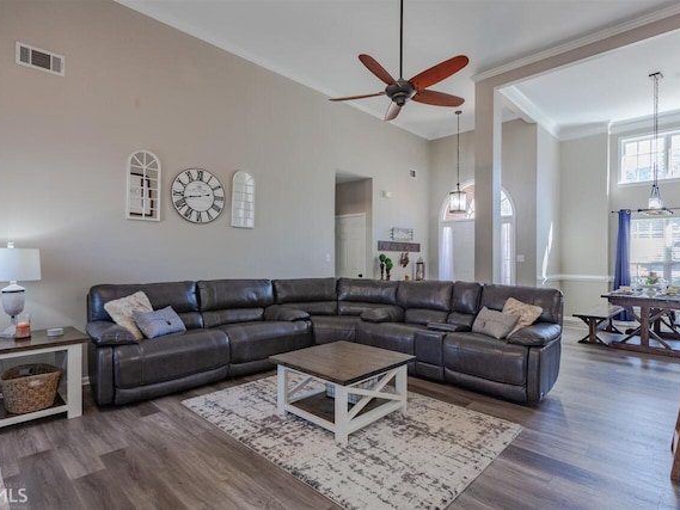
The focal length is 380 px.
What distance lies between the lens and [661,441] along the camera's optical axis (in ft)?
8.42

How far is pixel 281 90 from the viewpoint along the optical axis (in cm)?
551

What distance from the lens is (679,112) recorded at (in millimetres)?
6266

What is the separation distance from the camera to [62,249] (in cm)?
369

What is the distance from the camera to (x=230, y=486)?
2.11 meters

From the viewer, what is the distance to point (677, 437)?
223 centimetres

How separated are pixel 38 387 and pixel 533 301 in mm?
4399

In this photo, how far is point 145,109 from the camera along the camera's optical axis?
422cm

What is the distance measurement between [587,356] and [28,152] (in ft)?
21.5

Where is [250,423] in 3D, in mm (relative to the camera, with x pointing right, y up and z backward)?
(-675, -1276, -2876)

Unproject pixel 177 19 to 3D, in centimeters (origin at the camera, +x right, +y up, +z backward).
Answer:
(-185, 269, -436)

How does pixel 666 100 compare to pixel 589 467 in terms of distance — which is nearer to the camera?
pixel 589 467

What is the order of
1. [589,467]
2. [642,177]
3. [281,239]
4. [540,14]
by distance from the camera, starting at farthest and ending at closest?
1. [642,177]
2. [281,239]
3. [540,14]
4. [589,467]

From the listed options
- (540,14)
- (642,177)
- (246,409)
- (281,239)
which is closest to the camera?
(246,409)

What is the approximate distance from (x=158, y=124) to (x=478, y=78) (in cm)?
425

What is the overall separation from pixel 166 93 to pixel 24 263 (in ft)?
7.88

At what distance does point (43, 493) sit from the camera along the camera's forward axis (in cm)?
206

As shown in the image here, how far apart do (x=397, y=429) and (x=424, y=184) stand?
250 inches

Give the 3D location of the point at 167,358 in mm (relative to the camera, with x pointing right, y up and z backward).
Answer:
(-1502, -910, -3344)

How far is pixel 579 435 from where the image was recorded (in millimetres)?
2668

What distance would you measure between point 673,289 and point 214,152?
22.2 ft

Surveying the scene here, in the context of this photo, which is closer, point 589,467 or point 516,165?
point 589,467

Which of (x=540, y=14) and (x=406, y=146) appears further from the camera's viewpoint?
(x=406, y=146)
